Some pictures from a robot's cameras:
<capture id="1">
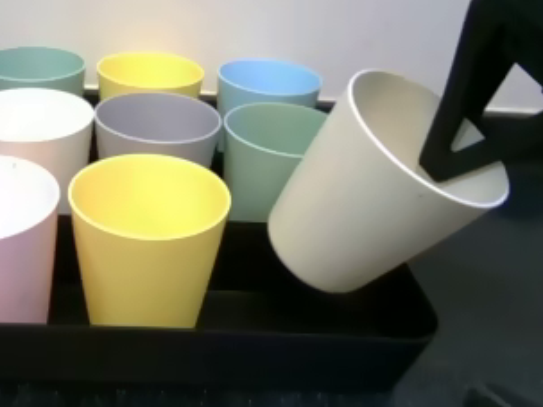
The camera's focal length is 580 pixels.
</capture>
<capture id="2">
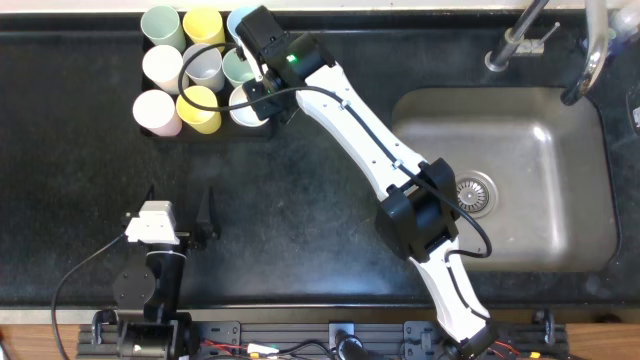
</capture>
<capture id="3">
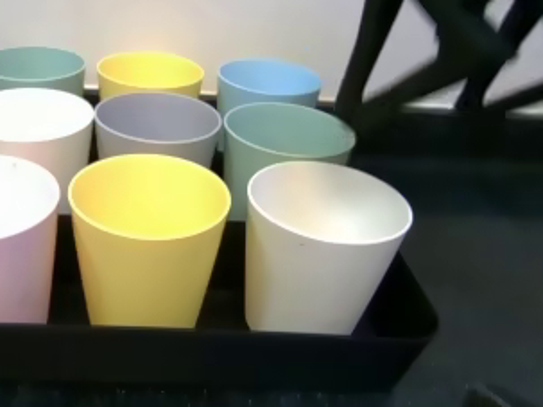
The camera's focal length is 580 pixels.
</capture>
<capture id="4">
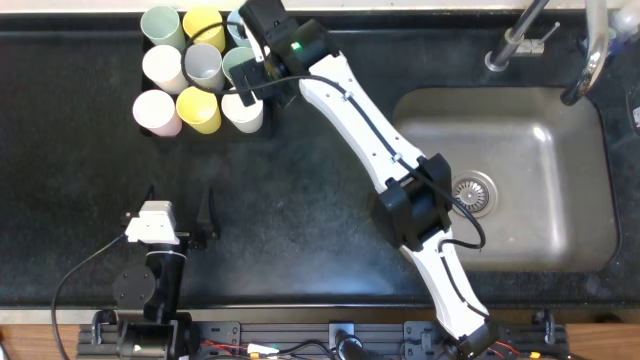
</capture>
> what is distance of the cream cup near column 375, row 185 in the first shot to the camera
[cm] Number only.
25.8
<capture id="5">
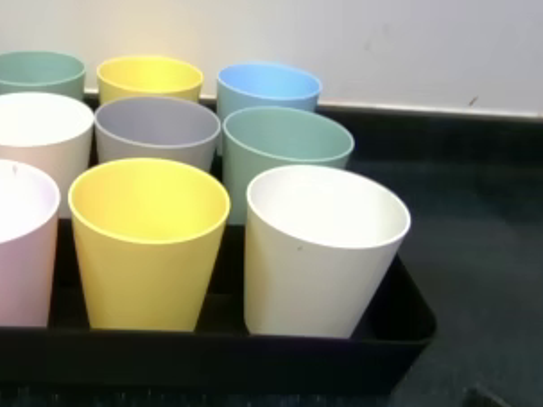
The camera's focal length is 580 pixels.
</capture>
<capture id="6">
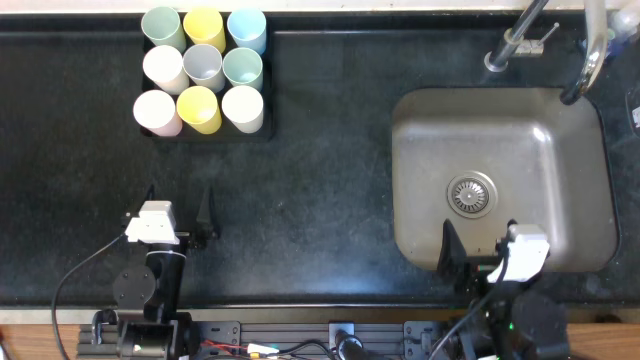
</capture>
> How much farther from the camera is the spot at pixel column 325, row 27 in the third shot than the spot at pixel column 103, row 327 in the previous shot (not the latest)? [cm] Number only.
27.3
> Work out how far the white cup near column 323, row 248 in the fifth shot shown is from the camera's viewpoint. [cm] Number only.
26.9
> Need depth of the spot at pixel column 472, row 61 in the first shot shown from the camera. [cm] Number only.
24.6
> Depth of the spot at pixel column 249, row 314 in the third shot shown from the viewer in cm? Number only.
31.7
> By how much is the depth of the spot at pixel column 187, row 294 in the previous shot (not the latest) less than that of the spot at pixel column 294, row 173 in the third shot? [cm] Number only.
4.7
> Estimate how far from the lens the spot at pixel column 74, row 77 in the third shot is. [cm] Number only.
41.0
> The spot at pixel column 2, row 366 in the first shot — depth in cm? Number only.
25.8
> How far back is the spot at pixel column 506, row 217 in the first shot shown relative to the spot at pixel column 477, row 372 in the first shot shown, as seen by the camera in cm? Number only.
17.0
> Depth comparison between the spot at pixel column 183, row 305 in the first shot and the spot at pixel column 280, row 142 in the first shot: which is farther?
spot at pixel column 280, row 142 in the first shot
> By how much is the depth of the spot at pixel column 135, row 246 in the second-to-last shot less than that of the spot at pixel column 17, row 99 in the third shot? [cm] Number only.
11.4
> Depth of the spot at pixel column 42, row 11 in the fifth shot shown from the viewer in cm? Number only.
48.2
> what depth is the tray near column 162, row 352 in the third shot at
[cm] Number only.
27.0
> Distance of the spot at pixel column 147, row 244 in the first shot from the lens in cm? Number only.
24.2
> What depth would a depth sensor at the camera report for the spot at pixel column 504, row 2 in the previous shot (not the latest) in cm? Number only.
56.4
